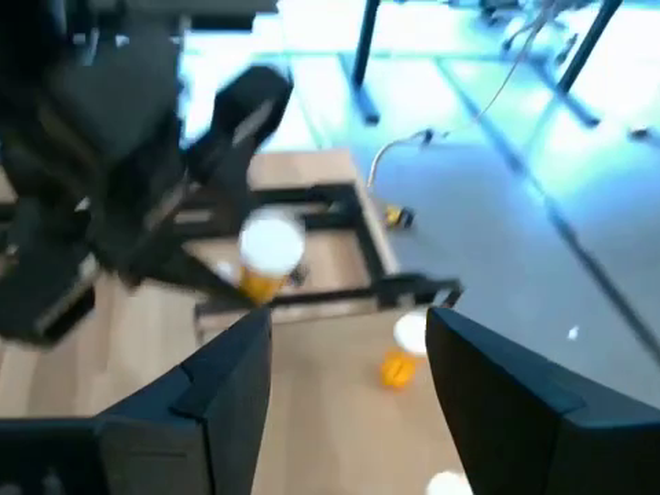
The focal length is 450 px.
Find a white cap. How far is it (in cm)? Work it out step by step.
Location: (410, 327)
Edges: (409, 312), (409, 352)
Size in the image = 352 − 312 = 40 px
True size ≈ 2.5 cm
Distance from the camera = focal length × true size ÷ size in the image = 450 × 2.5 ÷ 40 = 28.1 cm
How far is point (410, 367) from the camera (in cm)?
29.6
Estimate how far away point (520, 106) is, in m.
2.634
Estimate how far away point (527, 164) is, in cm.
226.4
